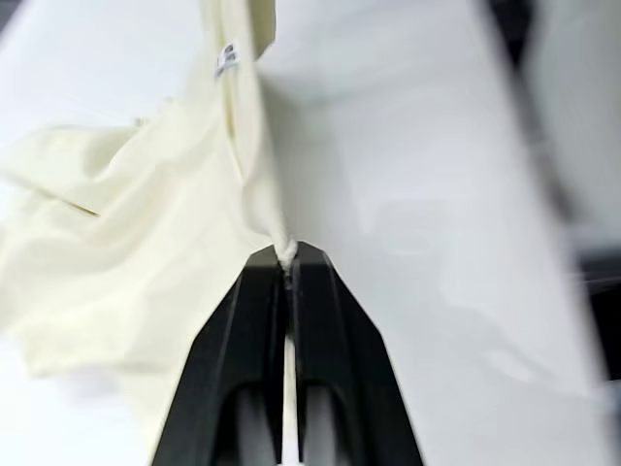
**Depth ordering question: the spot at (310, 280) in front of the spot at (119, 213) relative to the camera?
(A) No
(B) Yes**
B

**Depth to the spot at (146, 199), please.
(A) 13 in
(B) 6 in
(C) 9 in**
C

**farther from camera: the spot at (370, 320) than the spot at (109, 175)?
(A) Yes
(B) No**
B

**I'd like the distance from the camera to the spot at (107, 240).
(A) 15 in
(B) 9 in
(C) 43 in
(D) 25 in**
B

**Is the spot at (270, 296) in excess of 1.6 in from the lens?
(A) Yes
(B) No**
A

